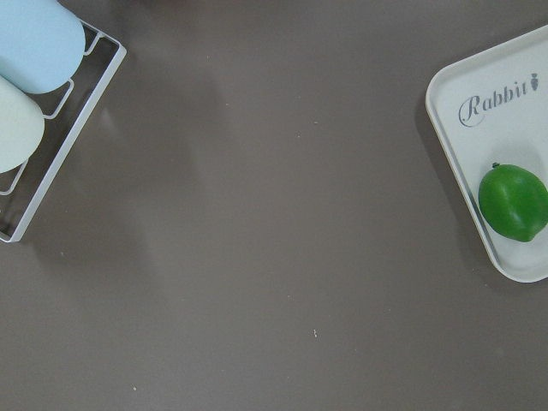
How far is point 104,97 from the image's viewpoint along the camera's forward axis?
1.318 feet

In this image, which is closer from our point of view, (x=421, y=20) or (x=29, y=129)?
(x=29, y=129)

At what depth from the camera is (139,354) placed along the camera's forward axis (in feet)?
1.297

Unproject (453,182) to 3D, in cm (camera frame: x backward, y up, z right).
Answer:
(-39.0, 2.5, 17.5)

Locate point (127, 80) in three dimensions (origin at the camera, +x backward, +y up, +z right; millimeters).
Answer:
(-401, 129, -148)

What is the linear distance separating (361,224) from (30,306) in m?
0.342

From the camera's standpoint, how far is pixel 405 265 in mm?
390

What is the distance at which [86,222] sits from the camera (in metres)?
0.400

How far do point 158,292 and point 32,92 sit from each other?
0.684ft

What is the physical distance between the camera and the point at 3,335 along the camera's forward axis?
0.400m

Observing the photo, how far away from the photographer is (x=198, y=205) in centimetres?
39.7

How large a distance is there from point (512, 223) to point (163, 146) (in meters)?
0.332

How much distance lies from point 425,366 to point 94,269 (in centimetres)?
34.0

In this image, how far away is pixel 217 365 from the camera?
39.3 cm

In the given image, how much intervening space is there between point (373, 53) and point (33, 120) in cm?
31.1

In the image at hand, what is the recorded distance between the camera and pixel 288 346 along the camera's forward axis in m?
0.391

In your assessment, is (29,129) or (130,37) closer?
(29,129)

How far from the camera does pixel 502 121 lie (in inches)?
15.28

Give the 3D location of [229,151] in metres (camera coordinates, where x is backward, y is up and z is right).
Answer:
(-0.397, 0.056, -0.044)

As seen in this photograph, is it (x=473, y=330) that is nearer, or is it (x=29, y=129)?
(x=29, y=129)

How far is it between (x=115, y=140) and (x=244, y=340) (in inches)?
9.34
